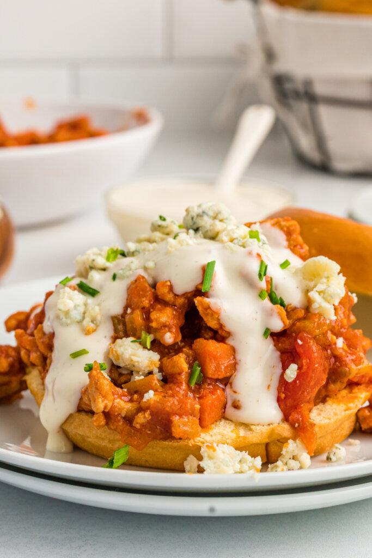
Input: Edge to edge, how wide is the white spoon handle at (245, 145)?
Output: 16 mm
Input: Quick question, how long is the small white bowl of ranch at (186, 193)?
[A] 229 mm
[B] 56 mm
[C] 113 mm
[D] 28 mm
Output: C
Input: Could you estimate how far the white spoon handle at (245, 145) is from the camera?
[A] 347 mm
[B] 167 mm
[C] 723 mm
Output: C
Input: So how far is the small white bowl of ranch at (186, 193) from the white spoon handle at (245, 145)?
[A] 148 mm
[B] 51 mm
[C] 251 mm
[D] 87 mm
Output: B
